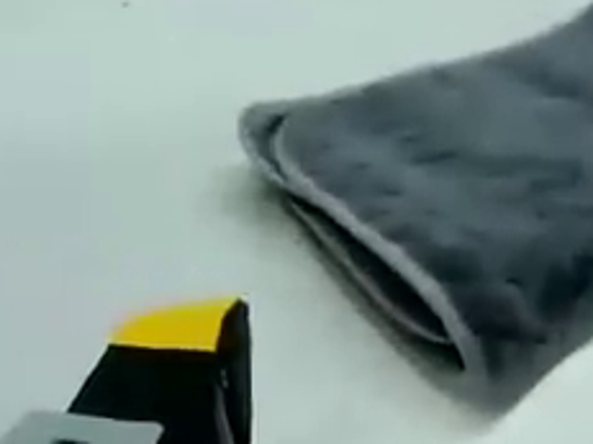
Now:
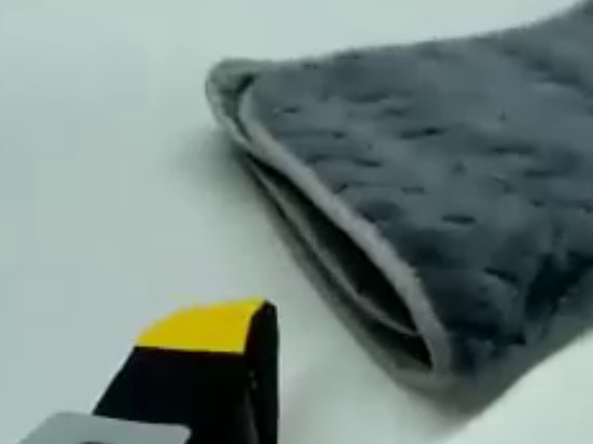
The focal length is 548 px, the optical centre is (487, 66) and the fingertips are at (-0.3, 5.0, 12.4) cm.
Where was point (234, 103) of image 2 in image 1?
[267, 145]
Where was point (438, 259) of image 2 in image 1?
[462, 273]
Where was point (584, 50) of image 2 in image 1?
[586, 60]
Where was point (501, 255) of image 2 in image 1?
[516, 264]
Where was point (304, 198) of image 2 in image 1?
[338, 228]
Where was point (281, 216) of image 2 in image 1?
[319, 246]
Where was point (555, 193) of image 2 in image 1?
[566, 203]
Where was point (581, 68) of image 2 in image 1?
[584, 79]
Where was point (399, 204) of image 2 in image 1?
[423, 225]
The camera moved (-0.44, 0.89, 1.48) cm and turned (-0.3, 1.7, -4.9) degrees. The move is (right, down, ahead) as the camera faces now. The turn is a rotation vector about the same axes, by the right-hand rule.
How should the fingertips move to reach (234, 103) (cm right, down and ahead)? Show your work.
Match in image 1: (267, 145)
Lens distortion: large, but it has little effect on this depth
Corrected for the turn = (267, 145) rotated by (0.3, -1.7, 4.9) degrees = (242, 123)
Disparity in y = 123 - 103 = 20 px
Pixels from centre = 123 - 66 = 57 px
Depth = (focal length × move down - pixels from centre × move ahead) / disparity = (548 × 0.89 - 57 × 1.48) / 20 = (487.72 - 84.36) / 20 = 403.36 / 20 = 20.2 cm
Right of the camera ≈ -10.1 cm
Down from the camera ≈ 1.5 cm
From the fingertips = (right, down, depth) - fingertips = (-10.1, 1.5, 20.2) - (-0.3, 5.0, 12.4) = (-9.8, -3.5, 7.8) cm
Between the fingers? no
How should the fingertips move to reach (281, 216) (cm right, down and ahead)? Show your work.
Match in image 1: (319, 246)
Lens distortion: too large to triangulate
Depth by eye ≈ 18.6 cm
Right of the camera ≈ -7.6 cm
Down from the camera ≈ 5.5 cm
From the fingertips = (right, down, depth) - fingertips = (-7.6, 5.5, 18.6) - (-0.3, 5.0, 12.4) = (-7.3, 0.5, 6.2) cm
Between the fingers? no
